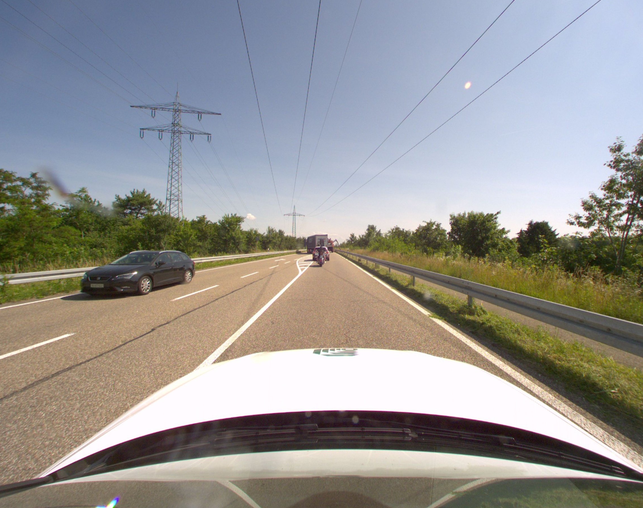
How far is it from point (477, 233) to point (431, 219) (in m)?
16.2

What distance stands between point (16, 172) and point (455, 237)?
118 ft

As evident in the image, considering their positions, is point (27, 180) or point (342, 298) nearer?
point (342, 298)

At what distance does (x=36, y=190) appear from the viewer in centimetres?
1643

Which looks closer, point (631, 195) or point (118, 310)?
point (118, 310)

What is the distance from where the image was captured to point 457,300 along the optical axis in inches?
268

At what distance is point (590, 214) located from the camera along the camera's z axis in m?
15.9

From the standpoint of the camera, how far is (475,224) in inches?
1059

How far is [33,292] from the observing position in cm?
871

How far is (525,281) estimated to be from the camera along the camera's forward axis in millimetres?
8539

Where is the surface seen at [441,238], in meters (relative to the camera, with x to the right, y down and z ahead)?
(17.43, -2.29, 39.01)

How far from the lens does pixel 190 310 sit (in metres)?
6.80

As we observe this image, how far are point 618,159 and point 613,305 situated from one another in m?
11.5

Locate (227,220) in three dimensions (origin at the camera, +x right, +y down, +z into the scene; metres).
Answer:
(-12.62, -4.53, 37.40)

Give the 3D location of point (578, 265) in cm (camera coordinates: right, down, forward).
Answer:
(1028, 44, 1054)

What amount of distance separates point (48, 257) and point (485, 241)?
31602mm

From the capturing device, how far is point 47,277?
951cm

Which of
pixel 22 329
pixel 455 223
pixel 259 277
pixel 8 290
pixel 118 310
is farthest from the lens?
pixel 455 223

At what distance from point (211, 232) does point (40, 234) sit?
17.8 metres

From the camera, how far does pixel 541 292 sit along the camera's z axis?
7881 millimetres

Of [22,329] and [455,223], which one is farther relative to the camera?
[455,223]

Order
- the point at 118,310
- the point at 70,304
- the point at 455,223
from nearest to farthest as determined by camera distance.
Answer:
the point at 118,310 → the point at 70,304 → the point at 455,223

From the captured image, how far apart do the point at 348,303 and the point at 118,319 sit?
5.19 meters
